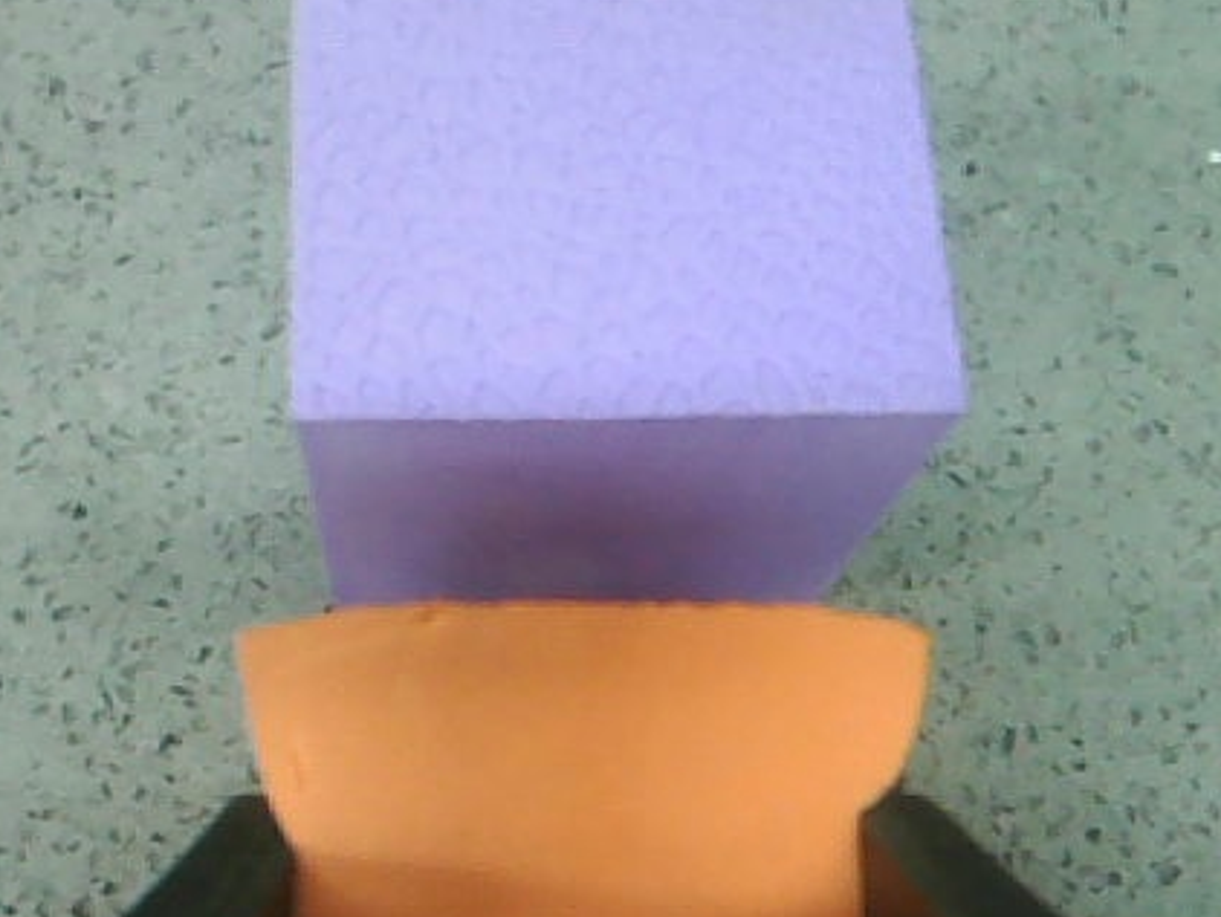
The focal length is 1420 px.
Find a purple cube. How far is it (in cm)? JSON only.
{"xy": [623, 310], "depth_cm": 12.7}
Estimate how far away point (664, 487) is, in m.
0.14
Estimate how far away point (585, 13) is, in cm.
13.8
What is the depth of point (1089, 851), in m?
0.17
